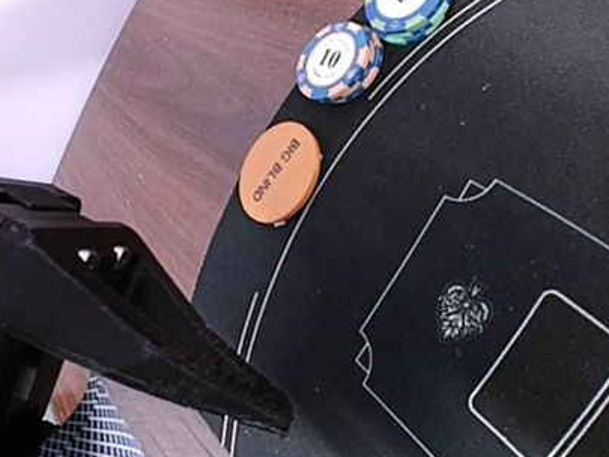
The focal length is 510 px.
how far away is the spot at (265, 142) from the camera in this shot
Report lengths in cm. About 24.3 cm from the camera.
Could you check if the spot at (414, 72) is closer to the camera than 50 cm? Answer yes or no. yes
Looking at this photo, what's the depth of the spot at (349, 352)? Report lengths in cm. The depth is 18.7 cm.
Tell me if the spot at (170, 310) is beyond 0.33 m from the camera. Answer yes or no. no
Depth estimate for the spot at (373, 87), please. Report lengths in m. Its depth is about 0.212 m.
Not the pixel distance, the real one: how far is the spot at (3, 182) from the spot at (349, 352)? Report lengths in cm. Somewhere around 13.3 cm.
